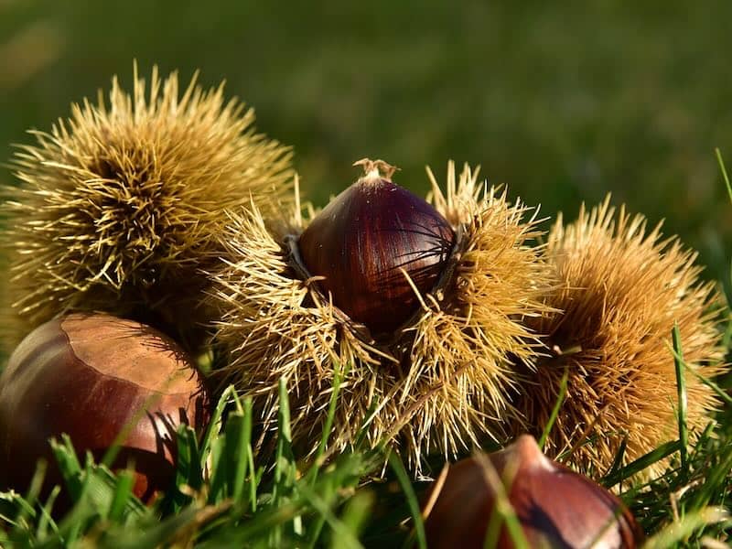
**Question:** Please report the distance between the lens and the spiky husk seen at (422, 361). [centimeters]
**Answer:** 25.5 centimeters

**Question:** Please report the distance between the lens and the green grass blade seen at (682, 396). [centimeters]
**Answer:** 25.7 centimeters

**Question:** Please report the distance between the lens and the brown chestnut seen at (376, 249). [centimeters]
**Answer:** 25.7 centimeters

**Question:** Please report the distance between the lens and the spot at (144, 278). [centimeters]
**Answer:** 28.6 centimeters

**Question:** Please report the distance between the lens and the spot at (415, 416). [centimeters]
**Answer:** 25.6 centimeters

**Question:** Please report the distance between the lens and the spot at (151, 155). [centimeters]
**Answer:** 28.3 centimeters

